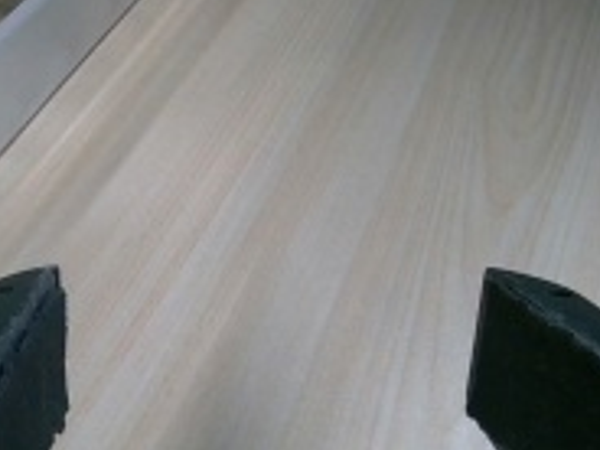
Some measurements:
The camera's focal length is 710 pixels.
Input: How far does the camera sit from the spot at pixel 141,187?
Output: About 201 mm.
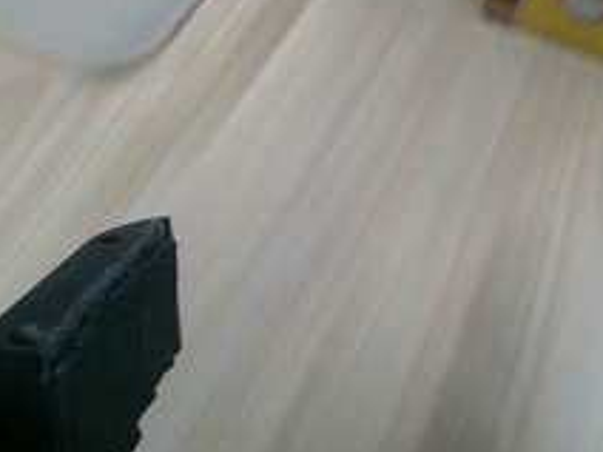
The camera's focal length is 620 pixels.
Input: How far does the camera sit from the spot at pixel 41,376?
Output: About 64 mm.
